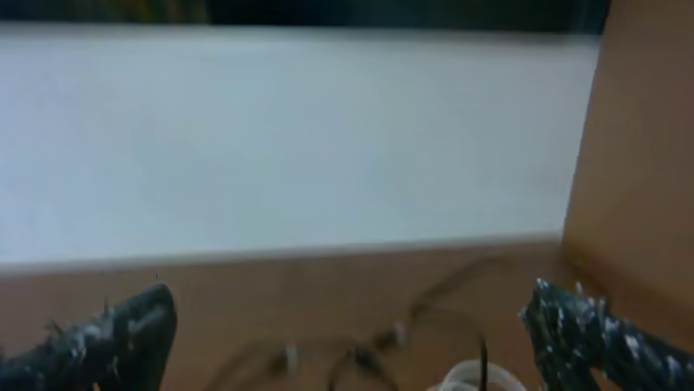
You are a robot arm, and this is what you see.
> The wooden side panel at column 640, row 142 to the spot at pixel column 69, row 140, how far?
Straight line: 904 millimetres.
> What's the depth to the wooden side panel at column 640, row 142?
The depth is 558 millimetres.
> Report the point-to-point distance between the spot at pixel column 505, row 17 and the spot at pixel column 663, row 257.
The distance is about 451 millimetres.
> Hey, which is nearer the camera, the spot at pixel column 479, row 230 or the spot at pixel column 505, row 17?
The spot at pixel column 505, row 17 is closer to the camera.
